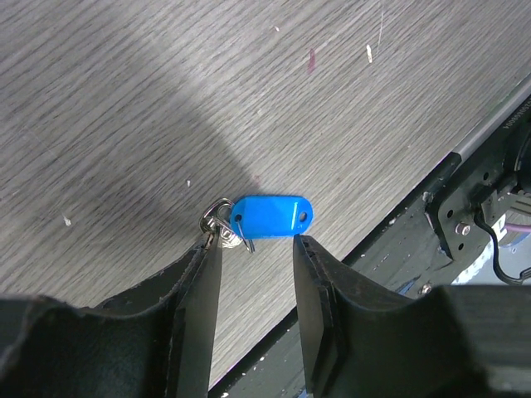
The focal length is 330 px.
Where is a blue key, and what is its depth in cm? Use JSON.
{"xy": [264, 217], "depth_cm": 15.7}
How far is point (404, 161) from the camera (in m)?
0.20
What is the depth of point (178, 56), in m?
0.12
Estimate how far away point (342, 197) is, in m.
0.19
